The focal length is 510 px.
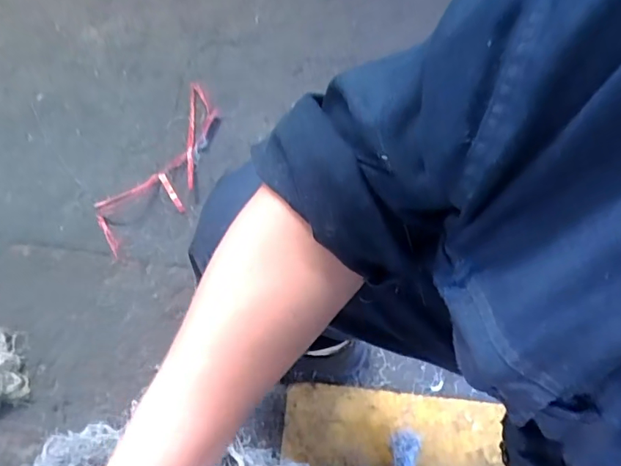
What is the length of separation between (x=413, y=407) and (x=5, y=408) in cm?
60.2

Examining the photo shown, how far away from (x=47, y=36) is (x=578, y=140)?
1.142 meters

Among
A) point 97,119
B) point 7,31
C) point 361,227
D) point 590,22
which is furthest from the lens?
point 7,31

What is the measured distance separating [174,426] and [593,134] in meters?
0.241

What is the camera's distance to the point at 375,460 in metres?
0.754

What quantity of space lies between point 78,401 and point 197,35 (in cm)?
71.8

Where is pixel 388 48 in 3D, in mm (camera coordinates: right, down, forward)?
(180, -427, 1187)

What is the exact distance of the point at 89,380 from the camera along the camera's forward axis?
0.774 metres

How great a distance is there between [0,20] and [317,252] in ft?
3.671

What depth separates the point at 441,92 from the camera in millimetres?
224

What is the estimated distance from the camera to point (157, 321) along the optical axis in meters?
0.811

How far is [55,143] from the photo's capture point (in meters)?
0.925

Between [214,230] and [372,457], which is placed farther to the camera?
[372,457]

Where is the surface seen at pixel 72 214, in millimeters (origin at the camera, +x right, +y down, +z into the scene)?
(-412, -32, 882)

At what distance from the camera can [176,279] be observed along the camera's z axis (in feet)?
2.768

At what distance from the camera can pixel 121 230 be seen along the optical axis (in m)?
0.862

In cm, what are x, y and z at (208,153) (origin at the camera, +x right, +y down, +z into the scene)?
(-18.5, -14.5, 92.6)

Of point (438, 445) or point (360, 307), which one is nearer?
point (360, 307)

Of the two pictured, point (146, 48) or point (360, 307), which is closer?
point (360, 307)

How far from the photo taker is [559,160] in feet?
0.680

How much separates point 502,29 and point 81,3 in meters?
1.170

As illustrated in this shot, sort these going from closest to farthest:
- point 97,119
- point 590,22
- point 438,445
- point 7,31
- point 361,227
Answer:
1. point 590,22
2. point 361,227
3. point 438,445
4. point 97,119
5. point 7,31

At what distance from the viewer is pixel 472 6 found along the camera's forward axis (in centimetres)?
21.6
